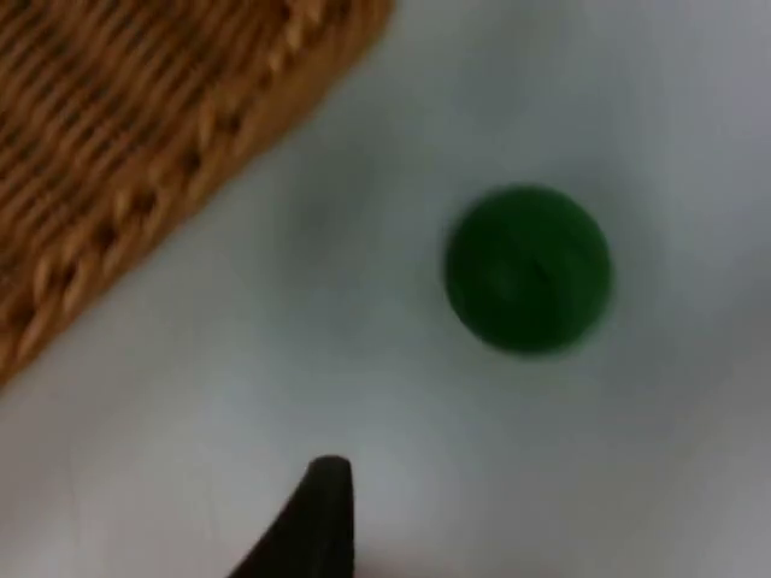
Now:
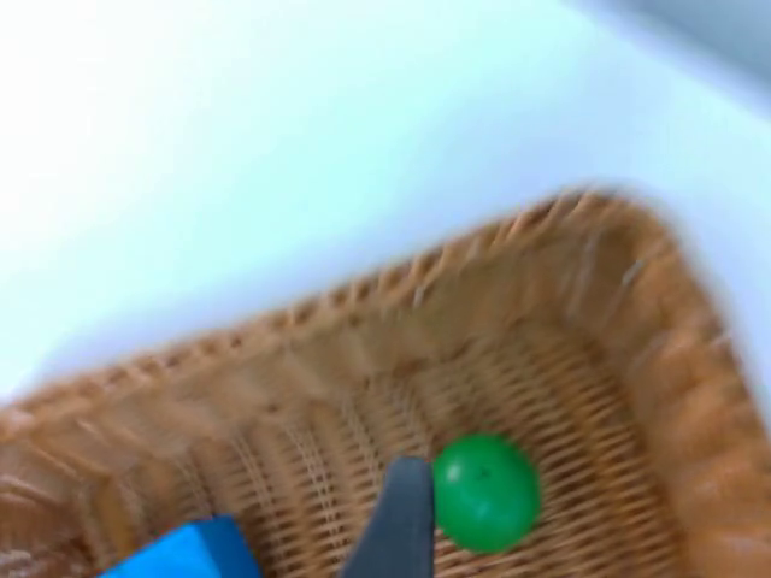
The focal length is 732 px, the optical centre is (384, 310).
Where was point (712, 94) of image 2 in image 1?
out of view
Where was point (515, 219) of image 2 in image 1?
out of view
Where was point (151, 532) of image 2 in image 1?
out of view
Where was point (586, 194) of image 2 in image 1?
out of view
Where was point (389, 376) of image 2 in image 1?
out of view
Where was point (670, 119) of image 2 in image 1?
out of view
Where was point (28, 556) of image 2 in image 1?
out of view
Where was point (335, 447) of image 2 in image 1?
out of view
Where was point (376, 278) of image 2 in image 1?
out of view
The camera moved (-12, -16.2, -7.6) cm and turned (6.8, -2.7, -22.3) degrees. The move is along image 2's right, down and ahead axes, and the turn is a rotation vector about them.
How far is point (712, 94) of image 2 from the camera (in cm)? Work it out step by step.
Match in image 1: out of view, so can't triangulate
Depth by eye ≈ 33.7 cm
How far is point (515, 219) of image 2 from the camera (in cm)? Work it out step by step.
Match in image 1: out of view, so can't triangulate
Depth by eye ≈ 27.4 cm
